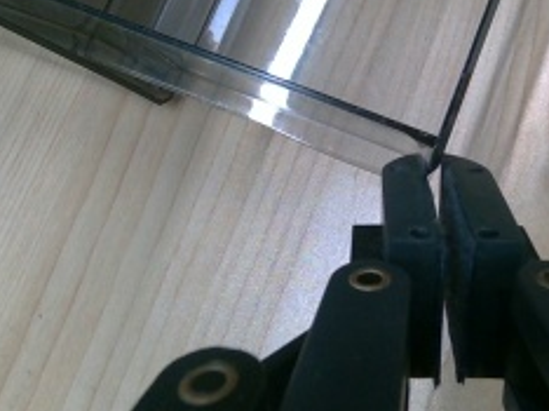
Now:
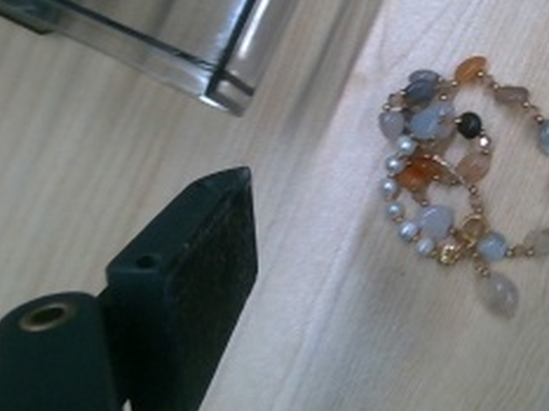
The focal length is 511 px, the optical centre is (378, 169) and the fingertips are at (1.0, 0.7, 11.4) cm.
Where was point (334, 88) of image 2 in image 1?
[501, 146]
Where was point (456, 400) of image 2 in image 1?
out of view
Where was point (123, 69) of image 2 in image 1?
[251, 136]
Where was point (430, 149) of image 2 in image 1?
out of view
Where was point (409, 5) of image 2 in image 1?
out of view
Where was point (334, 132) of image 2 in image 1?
[507, 196]
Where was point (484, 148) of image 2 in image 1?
out of view
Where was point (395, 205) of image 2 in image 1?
out of view
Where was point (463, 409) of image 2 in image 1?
out of view
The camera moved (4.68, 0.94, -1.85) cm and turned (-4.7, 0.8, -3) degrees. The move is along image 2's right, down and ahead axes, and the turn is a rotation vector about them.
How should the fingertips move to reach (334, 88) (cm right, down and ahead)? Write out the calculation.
Same point in image 1: (501, 146)
Lens distortion: small
Without the rotation = (501, 146) rotated by (4.7, -0.8, 3) degrees = (496, 110)
Parallax in x = 496 - 334 = 162 px
Pixels from centre = 496 - 378 = 118 px
Depth = (focal length * move right - pixels from centre * move ahead) / parallax = (511 * 4.68 - 118 * (-1.85)) / 162 = (2391.48 - (-218.3)) / 162 = 2609.78 / 162 = 16.1 cm
Right of the camera = (x - centre x) * depth / focal length = (334 - 378) * 16.1 / 511 = -1.4 cm
Down from the camera = (y - centre y) * depth / focal length = (88 - 169) * 16.1 / 511 = -2.6 cm
Offset = (right, down, depth) - fingertips = (-1.4, -2.6, 16.1) - (1.0, 0.7, 11.4) = (-2.4, -3.3, 4.7) cm
Would closing now pinch that exact spot? no
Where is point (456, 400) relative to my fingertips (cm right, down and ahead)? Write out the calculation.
Same point in image 1: out of view, so can't triangulate
Depth by eye ≈ 14.5 cm
Right of the camera = (x - centre x) * depth / focal length = (456 - 378) * 14.5 / 511 = 2.2 cm
Down from the camera = (y - centre y) * depth / focal length = (400 - 169) * 14.5 / 511 = 6.6 cm
Offset = (right, down, depth) - fingertips = (2.2, 6.6, 14.5) - (1.0, 0.7, 11.4) = (1.2, 5.9, 3.1) cm
Would closing now pinch that exact spot? no
